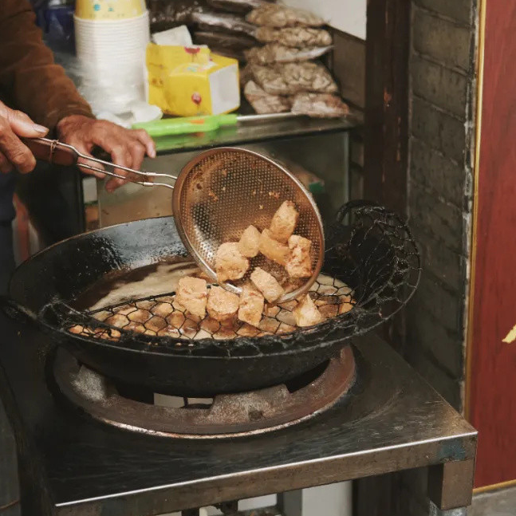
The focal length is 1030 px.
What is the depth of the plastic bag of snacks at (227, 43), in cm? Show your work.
Edges: (193, 32), (249, 48)
Actual size ≈ 19.0 cm
Apparent size = √((249 - 193)² + (48 - 32)²) = 58 px
Distance from the camera = focal length · actual size / apparent size = 1030 · 19.0 / 58 = 337.4 cm
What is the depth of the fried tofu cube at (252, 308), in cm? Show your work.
Edges: (252, 285), (243, 322)
Actual size ≈ 6.3 cm
Apparent size = √((252 - 243)² + (322 - 285)²) = 38 px
Distance from the camera = focal length · actual size / apparent size = 1030 · 6.3 / 38 = 170.8 cm
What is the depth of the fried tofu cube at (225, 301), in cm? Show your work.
Edges: (220, 286), (220, 321)
Actual size ≈ 5.9 cm
Apparent size = 321 - 286 = 35 px
Distance from the camera = focal length · actual size / apparent size = 1030 · 5.9 / 35 = 173.6 cm
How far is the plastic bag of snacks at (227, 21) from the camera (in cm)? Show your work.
Edges: (191, 19), (254, 27)
Actual size ≈ 20.9 cm
Apparent size = √((254 - 191)² + (27 - 19)²) = 64 px
Distance from the camera = focal length · actual size / apparent size = 1030 · 20.9 / 64 = 336.4 cm
